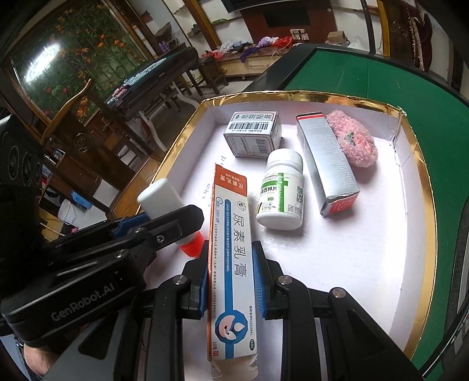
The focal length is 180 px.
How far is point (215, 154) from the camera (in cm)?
20.3
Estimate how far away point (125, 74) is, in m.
1.901
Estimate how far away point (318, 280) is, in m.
0.111
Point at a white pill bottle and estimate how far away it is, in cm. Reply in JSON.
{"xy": [280, 199], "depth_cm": 11.6}
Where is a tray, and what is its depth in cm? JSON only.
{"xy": [377, 249], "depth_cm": 10.2}
